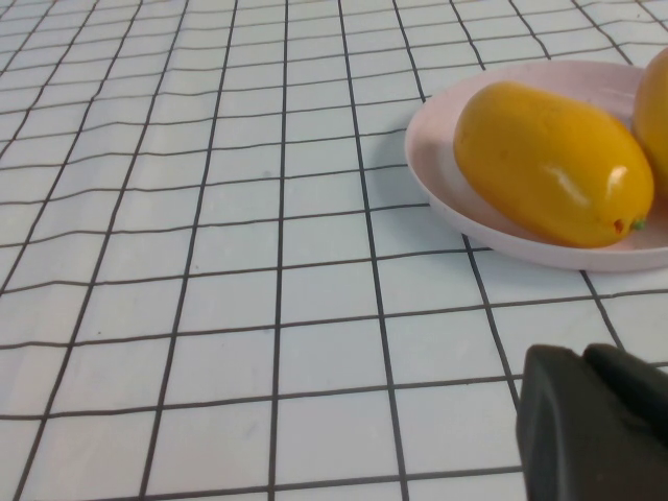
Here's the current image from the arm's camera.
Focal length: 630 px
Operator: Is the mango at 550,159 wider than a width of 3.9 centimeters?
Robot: yep
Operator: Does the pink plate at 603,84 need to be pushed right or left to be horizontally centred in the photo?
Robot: left
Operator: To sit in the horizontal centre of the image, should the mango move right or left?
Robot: left
